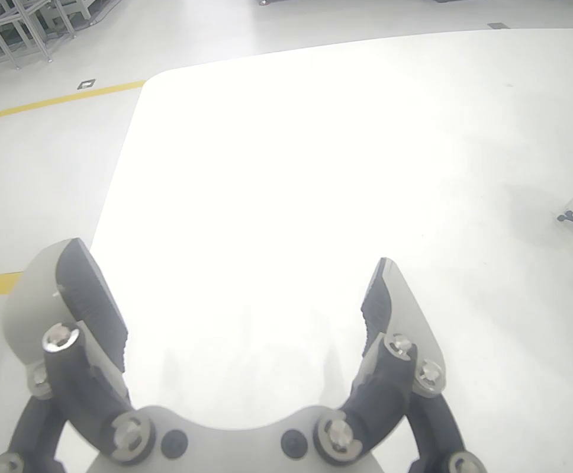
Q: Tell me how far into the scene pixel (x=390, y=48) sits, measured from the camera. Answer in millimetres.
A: around 476 mm
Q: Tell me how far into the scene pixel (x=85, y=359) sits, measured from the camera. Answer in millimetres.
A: around 62 mm
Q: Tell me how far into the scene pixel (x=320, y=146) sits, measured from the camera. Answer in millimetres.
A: around 339 mm
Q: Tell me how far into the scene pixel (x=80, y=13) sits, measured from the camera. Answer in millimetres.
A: around 2824 mm
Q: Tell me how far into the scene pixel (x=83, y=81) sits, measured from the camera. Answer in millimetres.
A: around 1980 mm
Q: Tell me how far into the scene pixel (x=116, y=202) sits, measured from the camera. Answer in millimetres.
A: around 290 mm
